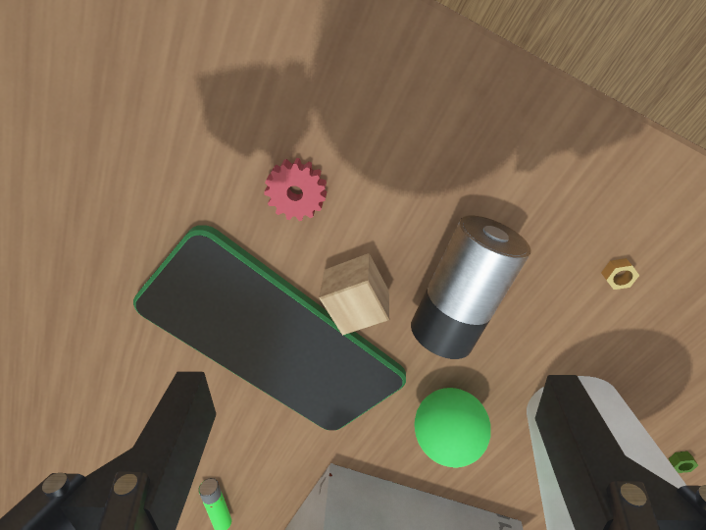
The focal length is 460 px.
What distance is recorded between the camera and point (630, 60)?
88.0 cm

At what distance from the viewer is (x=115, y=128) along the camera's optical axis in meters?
0.20

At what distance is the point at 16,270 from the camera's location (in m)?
0.24

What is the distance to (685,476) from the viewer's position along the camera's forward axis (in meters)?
0.31

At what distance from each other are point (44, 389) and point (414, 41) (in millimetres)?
303

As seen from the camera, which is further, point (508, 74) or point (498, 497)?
point (498, 497)

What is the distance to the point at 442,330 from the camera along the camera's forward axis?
0.21 meters

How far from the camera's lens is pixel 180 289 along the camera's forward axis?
23.5cm

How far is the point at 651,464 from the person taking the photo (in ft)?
0.69

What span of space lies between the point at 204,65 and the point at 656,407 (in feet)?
1.01

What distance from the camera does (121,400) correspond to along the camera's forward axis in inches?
11.76

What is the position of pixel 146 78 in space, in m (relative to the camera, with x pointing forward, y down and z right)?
(0.187, -0.076, -0.084)

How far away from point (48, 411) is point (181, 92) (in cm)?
24.8

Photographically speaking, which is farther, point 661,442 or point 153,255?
point 661,442

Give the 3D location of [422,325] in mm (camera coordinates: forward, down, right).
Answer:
(218, 29, 33)

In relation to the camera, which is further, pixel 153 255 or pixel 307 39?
pixel 153 255

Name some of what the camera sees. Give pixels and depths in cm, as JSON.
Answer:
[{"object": "gear", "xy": [300, 180], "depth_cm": 20.0}, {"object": "battery", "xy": [468, 286], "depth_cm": 19.6}, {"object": "cube", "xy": [355, 294], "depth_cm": 21.0}, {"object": "ball", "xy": [452, 427], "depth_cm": 24.2}, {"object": "phone", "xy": [266, 331], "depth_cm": 24.8}, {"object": "nut", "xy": [623, 279], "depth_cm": 22.4}]

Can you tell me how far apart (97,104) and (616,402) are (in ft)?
0.96
